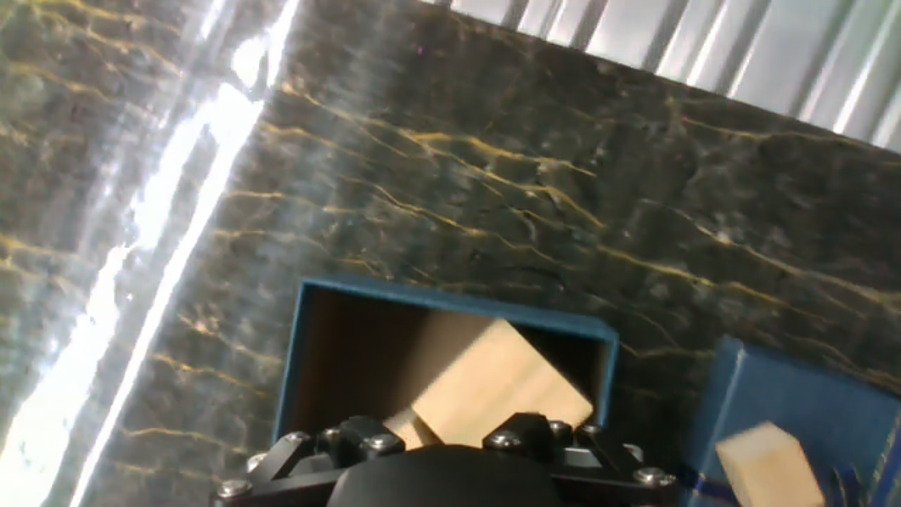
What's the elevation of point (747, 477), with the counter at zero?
About 6.5 centimeters.
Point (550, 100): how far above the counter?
About 0.0 centimeters.
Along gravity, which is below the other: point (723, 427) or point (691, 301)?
Point (691, 301).
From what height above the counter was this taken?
About 34.8 centimeters.
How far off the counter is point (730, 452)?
About 5.6 centimeters.
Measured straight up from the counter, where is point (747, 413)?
About 3.3 centimeters.
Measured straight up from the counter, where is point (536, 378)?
About 6.0 centimeters.
